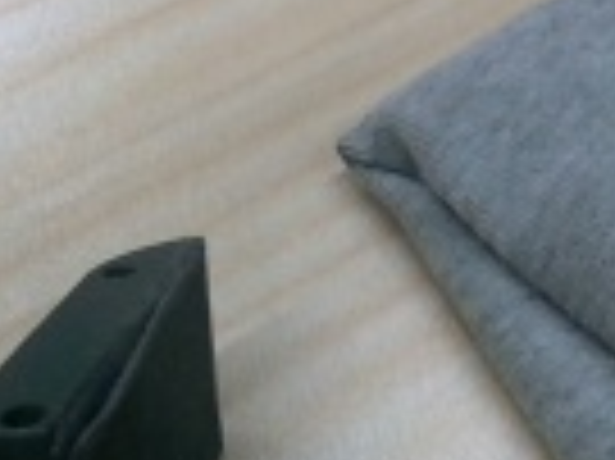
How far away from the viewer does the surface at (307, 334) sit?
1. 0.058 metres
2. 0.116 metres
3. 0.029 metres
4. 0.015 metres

2

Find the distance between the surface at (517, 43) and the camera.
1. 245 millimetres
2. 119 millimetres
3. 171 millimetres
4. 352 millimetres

2

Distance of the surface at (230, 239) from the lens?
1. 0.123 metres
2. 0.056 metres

1

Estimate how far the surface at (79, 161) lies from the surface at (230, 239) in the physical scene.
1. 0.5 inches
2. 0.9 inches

2

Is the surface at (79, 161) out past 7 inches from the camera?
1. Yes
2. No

2

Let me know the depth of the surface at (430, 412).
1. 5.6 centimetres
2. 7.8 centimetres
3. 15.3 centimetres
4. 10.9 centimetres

4

